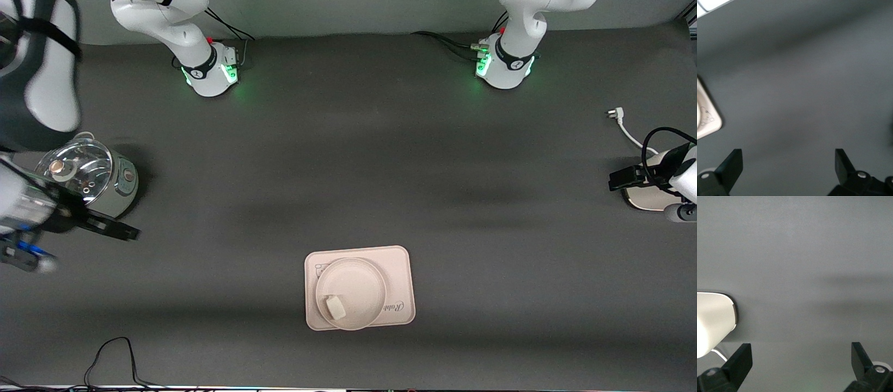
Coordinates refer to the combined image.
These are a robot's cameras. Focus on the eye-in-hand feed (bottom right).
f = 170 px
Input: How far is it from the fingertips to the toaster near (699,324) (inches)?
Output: Approx. 13.9 inches
